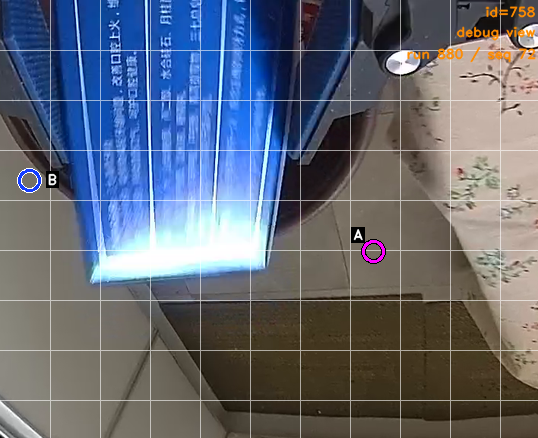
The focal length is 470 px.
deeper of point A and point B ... point A
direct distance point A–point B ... 50.0 cm
